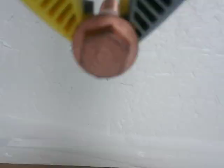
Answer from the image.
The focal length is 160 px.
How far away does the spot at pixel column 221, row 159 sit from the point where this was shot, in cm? Depth: 19.1 centimetres.
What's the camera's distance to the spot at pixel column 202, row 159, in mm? The camera is 194 millimetres from the spot at pixel column 202, row 159.
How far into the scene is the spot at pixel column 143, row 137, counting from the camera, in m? Around 0.212 metres.
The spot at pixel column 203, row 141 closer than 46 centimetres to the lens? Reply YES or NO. YES.
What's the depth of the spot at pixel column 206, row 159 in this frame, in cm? It's about 19.3 centimetres away.
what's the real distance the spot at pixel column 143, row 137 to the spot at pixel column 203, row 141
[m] Just about 0.074 metres.
